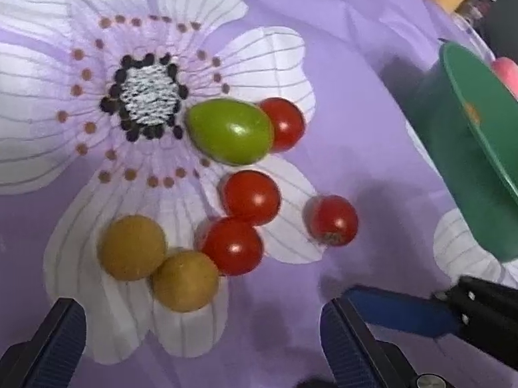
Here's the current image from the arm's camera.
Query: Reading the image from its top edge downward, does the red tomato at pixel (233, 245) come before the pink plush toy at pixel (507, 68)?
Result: no
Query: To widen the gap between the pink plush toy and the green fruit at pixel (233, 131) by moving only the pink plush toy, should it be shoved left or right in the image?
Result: right
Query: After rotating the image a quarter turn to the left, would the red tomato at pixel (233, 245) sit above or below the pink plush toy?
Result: below
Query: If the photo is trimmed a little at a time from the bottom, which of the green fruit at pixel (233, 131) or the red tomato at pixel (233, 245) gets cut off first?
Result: the red tomato
